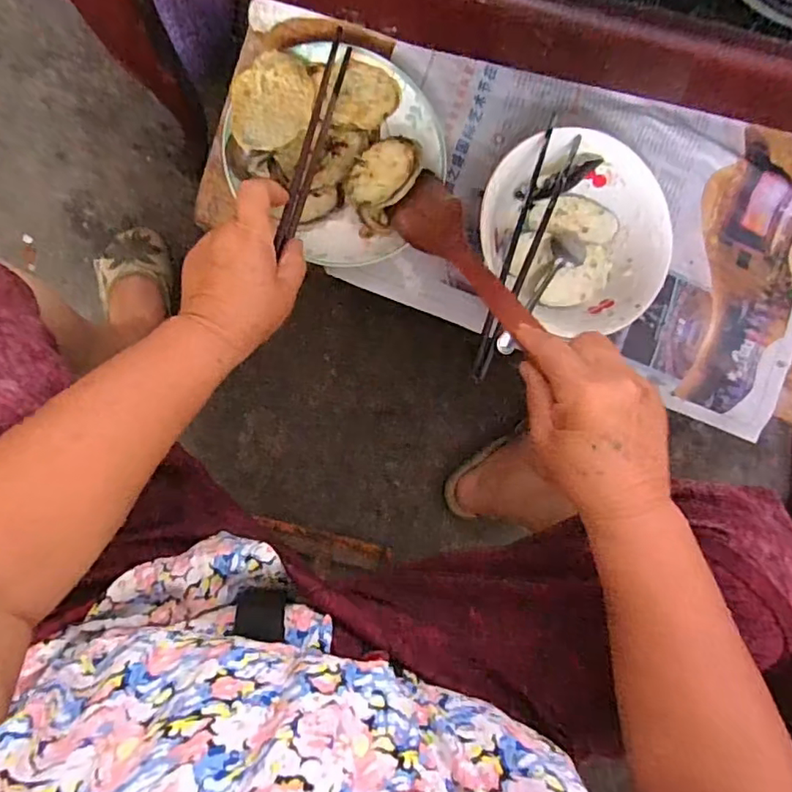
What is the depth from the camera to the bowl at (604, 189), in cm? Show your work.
Edge pixels: (568, 126), (568, 338)
Actual size across the view ≈ 20.7 cm
Apparent size = 338 − 126 = 212 px
Focal length ≈ 560 px
Distance = focal length × actual size / apparent size = 560 × 20.7 / 212 = 54.7 cm
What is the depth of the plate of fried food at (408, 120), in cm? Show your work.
Edge pixels: (220, 155), (447, 155)
Actual size across the view ≈ 20.5 cm
Apparent size = 447 − 220 = 227 px
Distance = focal length × actual size / apparent size = 560 × 20.5 / 227 = 50.6 cm
